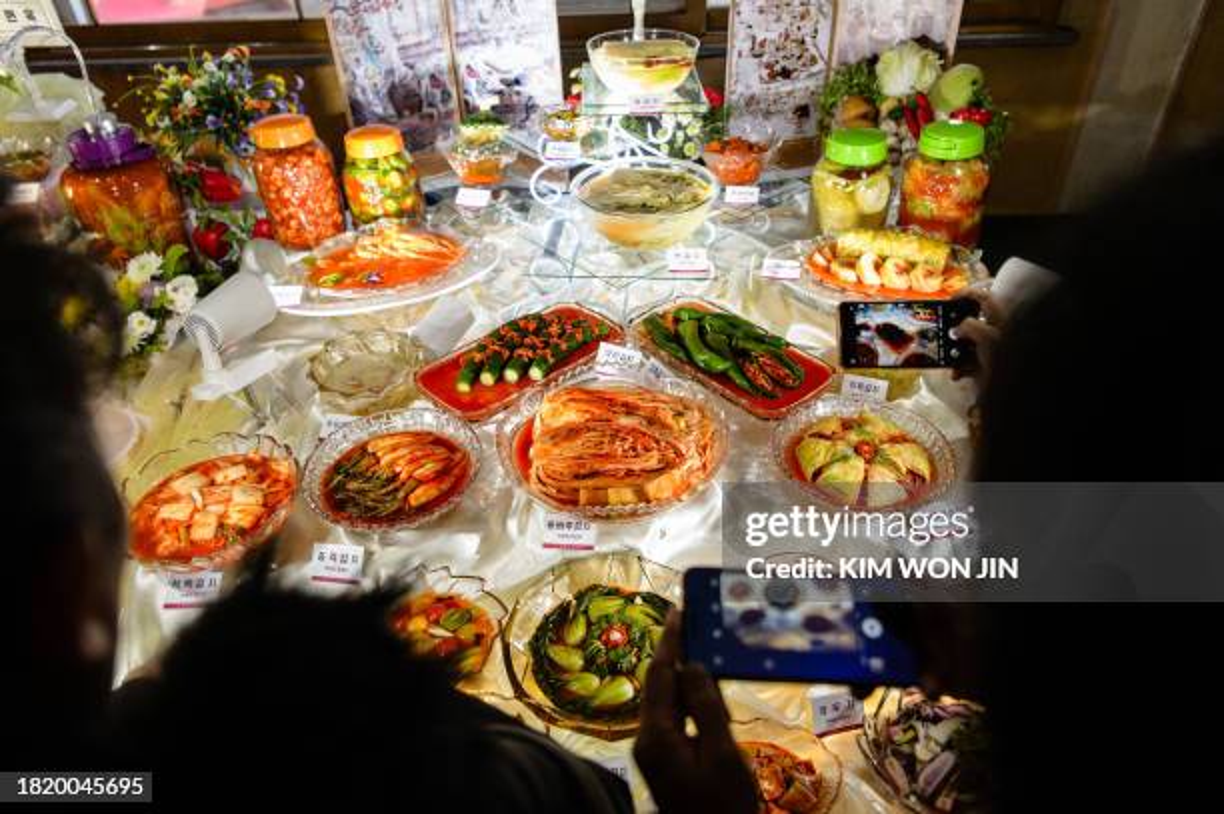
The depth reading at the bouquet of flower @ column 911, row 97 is 5.3 ft.
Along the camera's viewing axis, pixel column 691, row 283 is 4.9 ft out.
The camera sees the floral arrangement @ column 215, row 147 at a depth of 5.5 ft.
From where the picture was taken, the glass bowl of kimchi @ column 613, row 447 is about 3.6 ft away.
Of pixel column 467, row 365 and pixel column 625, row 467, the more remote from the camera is pixel column 467, row 365.
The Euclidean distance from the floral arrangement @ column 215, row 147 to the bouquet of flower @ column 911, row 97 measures 3.8 ft.
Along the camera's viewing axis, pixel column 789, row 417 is 3.8 ft out.
